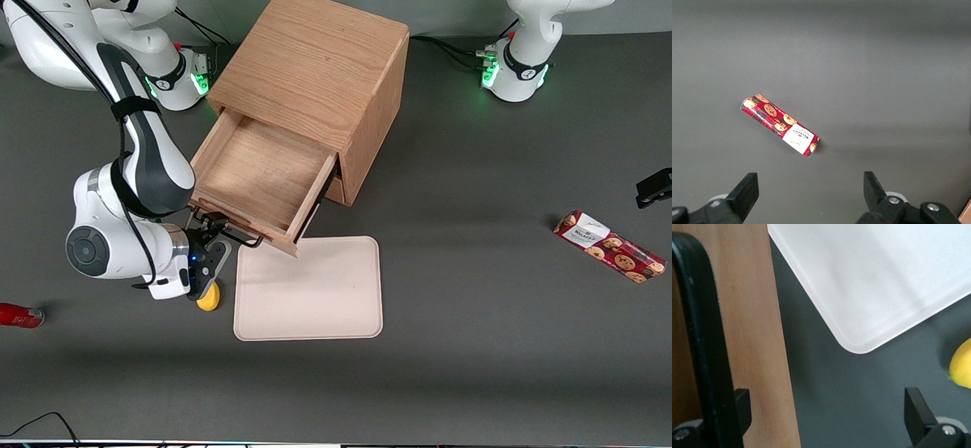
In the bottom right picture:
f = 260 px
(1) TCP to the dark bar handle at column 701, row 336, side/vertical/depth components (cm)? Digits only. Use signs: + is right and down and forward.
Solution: [-4.3, -4.8, -5.1]
